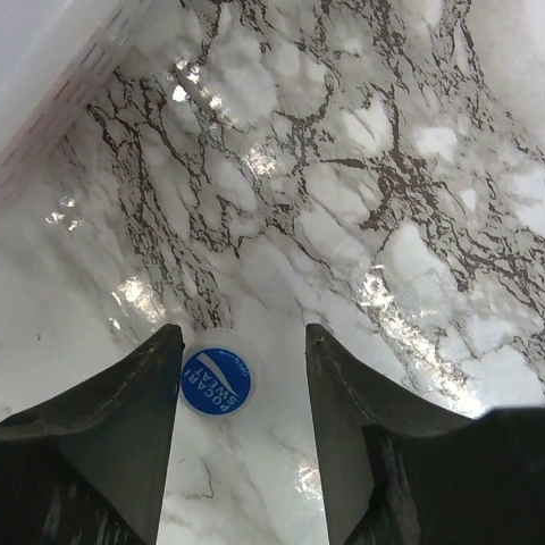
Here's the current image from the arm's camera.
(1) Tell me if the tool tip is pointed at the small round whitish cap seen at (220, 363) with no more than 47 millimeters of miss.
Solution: yes
